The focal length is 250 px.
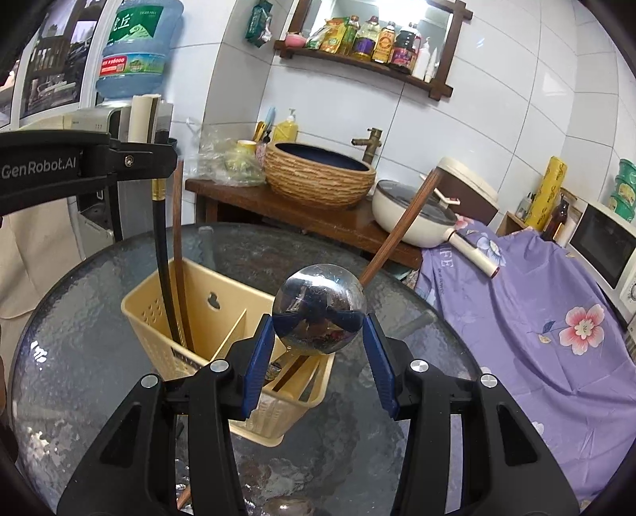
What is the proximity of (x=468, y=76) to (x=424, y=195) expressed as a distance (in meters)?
1.086

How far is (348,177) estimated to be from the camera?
0.663 m

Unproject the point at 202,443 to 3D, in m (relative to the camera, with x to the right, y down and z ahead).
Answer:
(-0.029, 0.047, 0.043)

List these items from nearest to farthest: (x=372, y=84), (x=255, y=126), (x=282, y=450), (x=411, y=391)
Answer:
(x=411, y=391) → (x=282, y=450) → (x=372, y=84) → (x=255, y=126)

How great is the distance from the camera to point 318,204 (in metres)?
0.717

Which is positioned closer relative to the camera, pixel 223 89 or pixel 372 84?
pixel 223 89

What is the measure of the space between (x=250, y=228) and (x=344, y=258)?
22.8 cm

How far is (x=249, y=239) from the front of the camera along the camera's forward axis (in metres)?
0.511

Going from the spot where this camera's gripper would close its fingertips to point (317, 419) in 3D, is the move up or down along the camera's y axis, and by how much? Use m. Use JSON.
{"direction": "down", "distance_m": 0.152}

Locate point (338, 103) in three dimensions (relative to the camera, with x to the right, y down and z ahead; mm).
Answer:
(88, -645, 891)

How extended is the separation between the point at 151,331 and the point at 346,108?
1.049 meters

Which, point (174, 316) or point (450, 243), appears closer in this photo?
point (174, 316)

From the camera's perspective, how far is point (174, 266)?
0.562 ft

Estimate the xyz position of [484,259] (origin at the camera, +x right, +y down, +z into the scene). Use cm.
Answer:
(45.8, 0.9, 55.9)

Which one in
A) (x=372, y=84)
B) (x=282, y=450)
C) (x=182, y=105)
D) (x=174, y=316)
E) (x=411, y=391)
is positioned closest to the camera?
(x=411, y=391)

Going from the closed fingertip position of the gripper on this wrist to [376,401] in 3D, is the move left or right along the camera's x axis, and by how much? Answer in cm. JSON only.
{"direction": "right", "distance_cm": 7.6}

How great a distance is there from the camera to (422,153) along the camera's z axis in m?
0.913

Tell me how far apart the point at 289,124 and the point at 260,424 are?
1029 millimetres

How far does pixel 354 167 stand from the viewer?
88.1cm

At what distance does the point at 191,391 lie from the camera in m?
0.061

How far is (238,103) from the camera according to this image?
790 mm

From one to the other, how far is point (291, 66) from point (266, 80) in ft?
0.432

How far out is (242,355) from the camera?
87 millimetres

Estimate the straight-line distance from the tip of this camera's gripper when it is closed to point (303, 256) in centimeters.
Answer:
38.6

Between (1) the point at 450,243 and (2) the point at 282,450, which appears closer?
(2) the point at 282,450

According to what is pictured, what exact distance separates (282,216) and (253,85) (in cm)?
63.7

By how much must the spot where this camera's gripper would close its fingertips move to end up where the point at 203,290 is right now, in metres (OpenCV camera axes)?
(-0.094, -0.008, 0.056)
